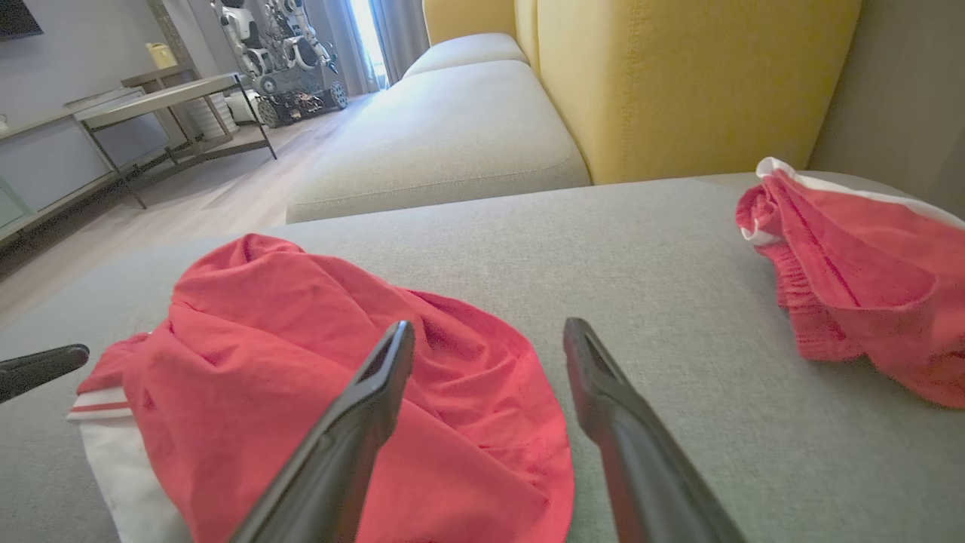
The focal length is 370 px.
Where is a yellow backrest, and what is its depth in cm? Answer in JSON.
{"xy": [679, 84], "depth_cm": 47.8}
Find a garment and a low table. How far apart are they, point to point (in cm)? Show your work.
Garment: at (317, 363), depth ~ 18.0 cm
Low table: at (151, 99), depth ~ 166.9 cm
Difference across the image ~ 177.2 cm
Depth difference = 166.9 - 18.0 = 148.9 cm
Distance = sqrt(difference across the image**2 + depth difference**2) = sqrt(177.2**2 + 148.9**2) = 231.5 cm
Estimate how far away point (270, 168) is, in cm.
204.3
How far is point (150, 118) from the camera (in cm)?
223.5
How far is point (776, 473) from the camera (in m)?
0.174
